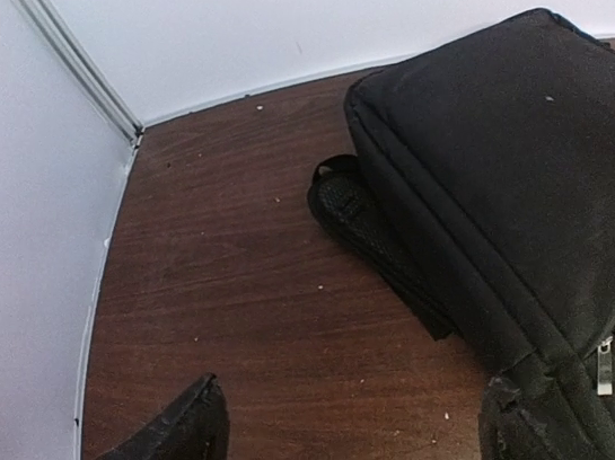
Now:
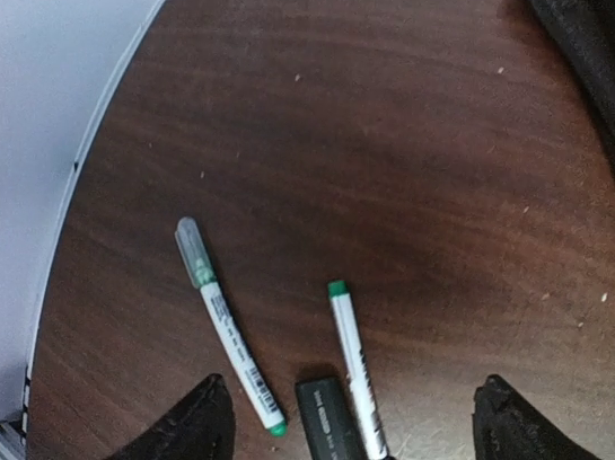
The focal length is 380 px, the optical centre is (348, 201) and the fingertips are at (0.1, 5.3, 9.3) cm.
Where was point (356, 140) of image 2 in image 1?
[241, 372]
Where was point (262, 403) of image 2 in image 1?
out of view
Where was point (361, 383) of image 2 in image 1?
out of view
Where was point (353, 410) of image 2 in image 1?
out of view
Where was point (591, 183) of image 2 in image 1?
[408, 340]
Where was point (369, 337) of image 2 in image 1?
out of view
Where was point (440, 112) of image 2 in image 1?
[287, 335]
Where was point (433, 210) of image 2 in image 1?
[300, 403]
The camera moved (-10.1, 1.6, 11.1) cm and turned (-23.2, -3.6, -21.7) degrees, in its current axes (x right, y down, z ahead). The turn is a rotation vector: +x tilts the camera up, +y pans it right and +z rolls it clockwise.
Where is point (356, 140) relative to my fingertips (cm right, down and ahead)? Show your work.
In image 1: (241, 372)
Lens distortion: too large to triangulate
Depth by eye ≈ 21.9 cm
Right of the camera = (x − centre x) × depth / focal length = (356 − 348) × 21.9 / 380 = 0.5 cm
Down from the camera = (y − centre y) × depth / focal length = (140 − 201) × 21.9 / 380 = -3.5 cm
Offset = (right, down, depth) − fingertips = (0.5, -3.5, 21.9) − (0.1, 5.3, 9.3) = (0.4, -8.8, 12.6) cm
Would closing now pinch that exact spot? no
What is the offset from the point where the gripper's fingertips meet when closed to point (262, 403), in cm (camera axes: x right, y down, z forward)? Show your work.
In image 1: out of view, so can't triangulate
Depth by eye ≈ 18.0 cm
Right of the camera ≈ -4.6 cm
Down from the camera ≈ 10.8 cm
Offset = (right, down, depth) − fingertips = (-4.6, 10.8, 18.0) − (0.1, 5.3, 9.3) = (-4.7, 5.5, 8.7) cm
Would closing now pinch that exact spot? no
